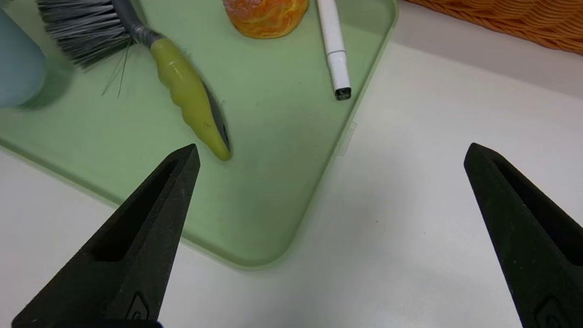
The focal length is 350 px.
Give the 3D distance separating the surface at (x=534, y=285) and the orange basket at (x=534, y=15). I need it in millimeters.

~259 mm

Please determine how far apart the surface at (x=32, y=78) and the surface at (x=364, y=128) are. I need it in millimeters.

Approximately 267 mm.

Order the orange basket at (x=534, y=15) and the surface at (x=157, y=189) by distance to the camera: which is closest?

It's the surface at (x=157, y=189).

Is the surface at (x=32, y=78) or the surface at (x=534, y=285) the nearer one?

It looks like the surface at (x=534, y=285) is nearer.

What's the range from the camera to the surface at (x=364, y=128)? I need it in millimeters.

Somewhere near 278 mm.

